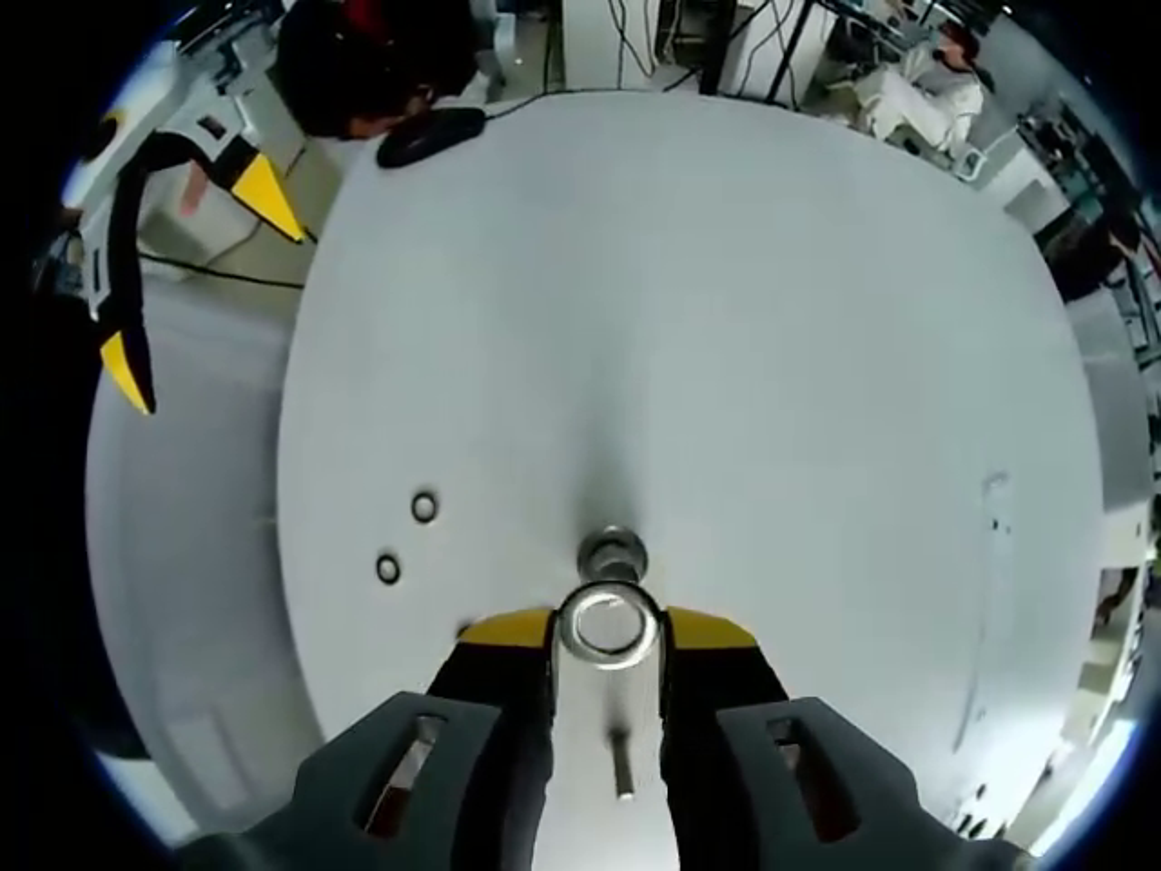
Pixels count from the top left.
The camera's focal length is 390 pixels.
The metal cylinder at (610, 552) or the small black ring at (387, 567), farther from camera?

As for the metal cylinder at (610, 552) and the small black ring at (387, 567), the farther away is the small black ring.

